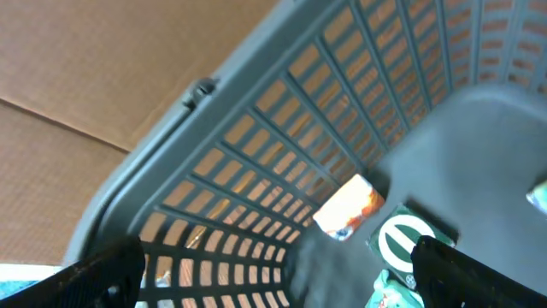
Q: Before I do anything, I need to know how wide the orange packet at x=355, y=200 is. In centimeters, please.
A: 4.7cm
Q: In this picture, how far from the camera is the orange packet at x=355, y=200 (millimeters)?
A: 306mm
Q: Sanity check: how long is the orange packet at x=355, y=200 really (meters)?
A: 0.073m
